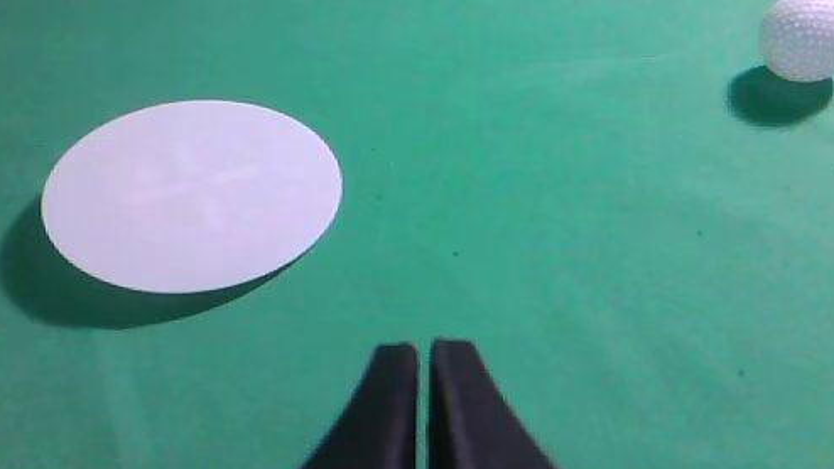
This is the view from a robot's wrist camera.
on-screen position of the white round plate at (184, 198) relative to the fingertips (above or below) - above
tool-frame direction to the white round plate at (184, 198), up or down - down
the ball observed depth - 35.5 centimeters
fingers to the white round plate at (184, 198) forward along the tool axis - 21.6 centimeters
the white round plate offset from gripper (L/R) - 9.7 centimeters left
